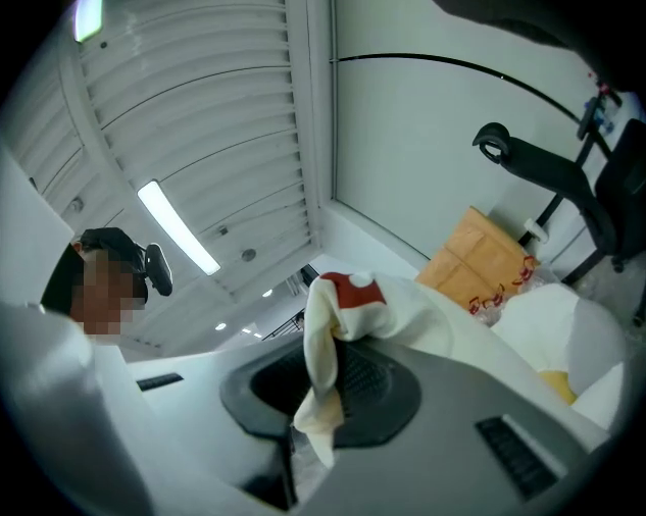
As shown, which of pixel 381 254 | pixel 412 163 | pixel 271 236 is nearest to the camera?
pixel 412 163

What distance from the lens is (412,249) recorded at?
1.455m

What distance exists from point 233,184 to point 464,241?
2.116 m

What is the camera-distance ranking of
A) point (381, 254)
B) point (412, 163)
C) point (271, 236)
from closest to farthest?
point (412, 163), point (381, 254), point (271, 236)

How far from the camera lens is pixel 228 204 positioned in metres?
1.474

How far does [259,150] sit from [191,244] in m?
1.169

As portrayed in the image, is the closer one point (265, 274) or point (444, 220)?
point (444, 220)

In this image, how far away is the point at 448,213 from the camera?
39.26 inches

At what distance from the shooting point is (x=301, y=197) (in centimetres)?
206.6

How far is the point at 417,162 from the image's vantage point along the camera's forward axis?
3.225ft

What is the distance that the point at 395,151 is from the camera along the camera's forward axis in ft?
3.518

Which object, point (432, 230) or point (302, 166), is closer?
point (432, 230)

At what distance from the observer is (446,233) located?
1.091 m

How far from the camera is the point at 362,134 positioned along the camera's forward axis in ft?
3.933

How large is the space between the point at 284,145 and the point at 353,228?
4.182ft

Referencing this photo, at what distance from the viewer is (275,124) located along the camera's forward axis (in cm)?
126.4

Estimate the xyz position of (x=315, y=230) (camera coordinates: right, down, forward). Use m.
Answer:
(-0.116, -0.437, 2.445)

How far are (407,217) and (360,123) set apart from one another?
101.0 centimetres

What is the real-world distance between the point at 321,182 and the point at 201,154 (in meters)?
1.363

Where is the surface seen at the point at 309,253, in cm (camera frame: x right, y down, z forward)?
(-23.9, -8.2, 274.1)

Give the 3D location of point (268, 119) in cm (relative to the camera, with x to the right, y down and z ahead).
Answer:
(-55.5, -140.7, 119.5)

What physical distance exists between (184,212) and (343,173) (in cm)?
180.4
